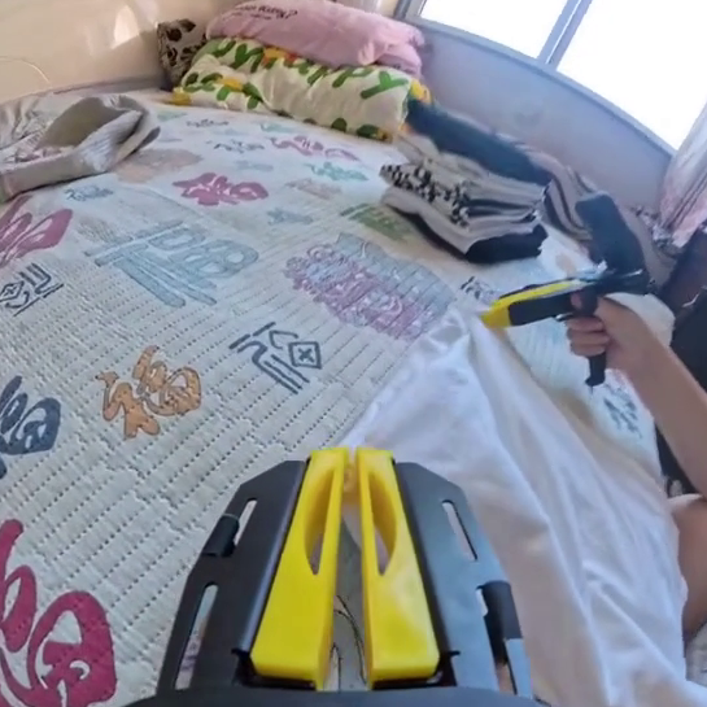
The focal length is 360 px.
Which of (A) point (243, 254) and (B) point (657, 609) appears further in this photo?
(A) point (243, 254)

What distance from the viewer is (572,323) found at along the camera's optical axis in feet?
1.203

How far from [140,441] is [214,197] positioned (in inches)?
15.49

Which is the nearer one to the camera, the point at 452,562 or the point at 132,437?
the point at 452,562

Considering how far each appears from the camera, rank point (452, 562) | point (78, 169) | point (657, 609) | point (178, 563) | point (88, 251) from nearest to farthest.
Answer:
point (452, 562), point (178, 563), point (657, 609), point (88, 251), point (78, 169)

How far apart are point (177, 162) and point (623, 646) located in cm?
84.8

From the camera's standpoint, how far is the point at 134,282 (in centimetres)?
29.9

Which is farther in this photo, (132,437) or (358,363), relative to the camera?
(358,363)

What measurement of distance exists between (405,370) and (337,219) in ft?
0.927

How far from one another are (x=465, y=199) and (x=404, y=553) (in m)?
0.541

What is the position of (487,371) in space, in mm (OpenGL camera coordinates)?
(133, -14, -351)

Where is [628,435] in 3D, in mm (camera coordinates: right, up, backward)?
(354, -85, -381)

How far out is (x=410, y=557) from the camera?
0.242ft

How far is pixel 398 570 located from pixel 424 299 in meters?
0.369

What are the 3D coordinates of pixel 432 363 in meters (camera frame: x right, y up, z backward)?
(0.072, -0.008, -0.329)

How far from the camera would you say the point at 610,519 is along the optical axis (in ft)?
0.840

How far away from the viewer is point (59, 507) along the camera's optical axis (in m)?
0.151

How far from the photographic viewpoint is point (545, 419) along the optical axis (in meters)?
0.329

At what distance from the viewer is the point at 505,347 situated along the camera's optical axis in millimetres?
404

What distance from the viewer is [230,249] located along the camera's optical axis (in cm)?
38.0

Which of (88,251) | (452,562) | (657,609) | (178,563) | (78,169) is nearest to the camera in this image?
(452,562)

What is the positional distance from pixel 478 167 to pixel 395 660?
24.22 inches

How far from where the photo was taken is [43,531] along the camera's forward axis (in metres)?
0.139
